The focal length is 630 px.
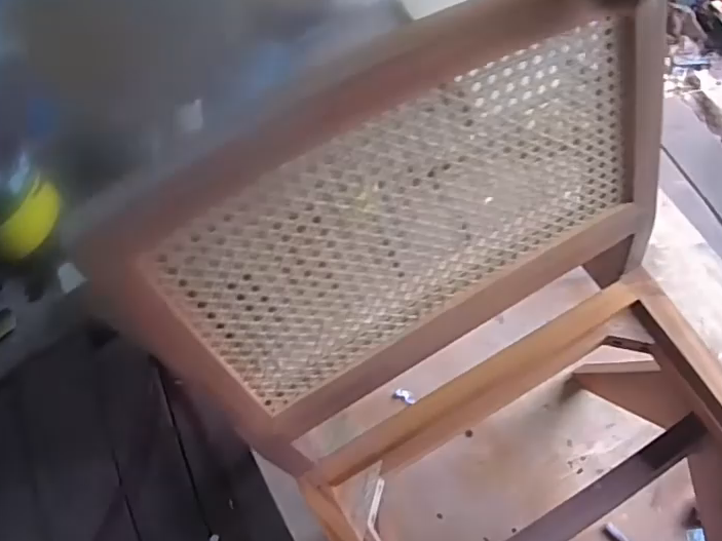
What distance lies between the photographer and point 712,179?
5.802 ft

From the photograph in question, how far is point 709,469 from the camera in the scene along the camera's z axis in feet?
2.38

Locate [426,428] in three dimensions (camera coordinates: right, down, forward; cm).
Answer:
(7.2, 17.6, 69.1)

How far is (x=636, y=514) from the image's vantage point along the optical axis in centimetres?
97.5

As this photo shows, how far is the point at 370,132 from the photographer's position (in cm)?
43.3

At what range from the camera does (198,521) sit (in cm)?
156.8

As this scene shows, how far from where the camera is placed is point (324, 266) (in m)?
0.50

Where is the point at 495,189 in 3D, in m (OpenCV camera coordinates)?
(0.111, -0.069, 0.519)

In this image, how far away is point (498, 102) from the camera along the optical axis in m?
0.46

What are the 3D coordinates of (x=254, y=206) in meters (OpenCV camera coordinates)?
(-0.076, -0.045, 0.438)

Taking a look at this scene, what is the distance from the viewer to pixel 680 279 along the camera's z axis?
1.19 meters

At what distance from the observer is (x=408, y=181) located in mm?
478
